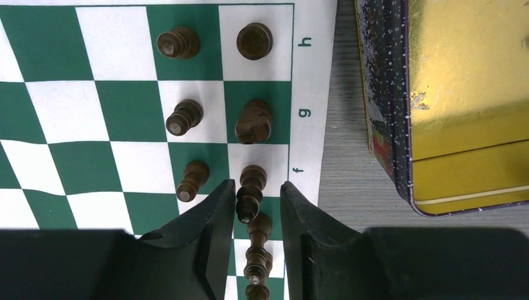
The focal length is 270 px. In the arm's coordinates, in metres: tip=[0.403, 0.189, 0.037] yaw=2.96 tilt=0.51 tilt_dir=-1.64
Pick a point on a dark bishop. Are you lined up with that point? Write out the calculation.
Dark bishop: pixel (250, 190)
Where the gripper would land: (255, 186)
Gap right in the image ~ -0.002 m
Gap up in the image ~ 0.000 m
Image right, in the arm's axes = (cos(yaw), sin(yaw)) = (cos(2.96), sin(2.96)) = (-0.984, 0.181)
Image up, in the arm's axes = (-sin(yaw), cos(yaw)) = (-0.181, -0.984)
Move = gap right * image right + gap up * image up = -0.002 * (-0.984, 0.181) + 0.000 * (-0.181, -0.984) = (0.002, 0.000) m
New position = tip + move = (0.403, 0.189) + (0.002, 0.000) = (0.405, 0.189) m
Distance to move = sqrt(0.002**2 + 0.000**2) = 0.002 m
Lined up (within 0.02 m)? 0.002 < 0.02, so yes
